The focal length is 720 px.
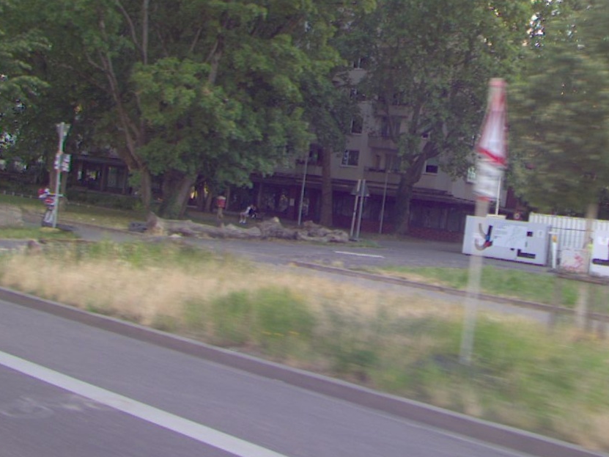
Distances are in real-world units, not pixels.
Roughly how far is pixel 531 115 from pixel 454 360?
14.2ft

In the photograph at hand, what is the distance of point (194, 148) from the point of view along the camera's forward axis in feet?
86.7

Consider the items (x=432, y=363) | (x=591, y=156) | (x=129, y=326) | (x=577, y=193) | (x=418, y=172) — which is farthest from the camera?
(x=418, y=172)

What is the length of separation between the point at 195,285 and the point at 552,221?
2958cm

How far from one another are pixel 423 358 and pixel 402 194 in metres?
42.9

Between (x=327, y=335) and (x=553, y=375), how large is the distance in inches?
109

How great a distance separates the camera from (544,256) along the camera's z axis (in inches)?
1389

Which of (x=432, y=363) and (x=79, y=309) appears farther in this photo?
(x=79, y=309)

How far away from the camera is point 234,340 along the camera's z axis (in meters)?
7.94

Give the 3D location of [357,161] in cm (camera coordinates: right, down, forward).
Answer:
(471, -565, 6304)

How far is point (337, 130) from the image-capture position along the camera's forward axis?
38.8 meters

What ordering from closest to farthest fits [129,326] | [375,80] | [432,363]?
1. [432,363]
2. [129,326]
3. [375,80]

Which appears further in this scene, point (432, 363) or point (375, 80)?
point (375, 80)

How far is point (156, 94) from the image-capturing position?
24478 millimetres

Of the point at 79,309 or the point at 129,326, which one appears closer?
the point at 129,326

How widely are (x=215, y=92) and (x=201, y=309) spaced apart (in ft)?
52.8

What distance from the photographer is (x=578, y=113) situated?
9634 millimetres

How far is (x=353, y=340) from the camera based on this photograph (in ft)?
24.0

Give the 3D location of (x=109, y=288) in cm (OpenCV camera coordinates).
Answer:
(-258, 78, 1022)

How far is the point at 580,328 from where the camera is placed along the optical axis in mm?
9998

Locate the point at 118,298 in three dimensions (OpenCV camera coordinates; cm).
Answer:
(-234, 86, 966)

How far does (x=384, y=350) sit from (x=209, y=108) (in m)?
16.9

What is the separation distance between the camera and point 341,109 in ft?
128
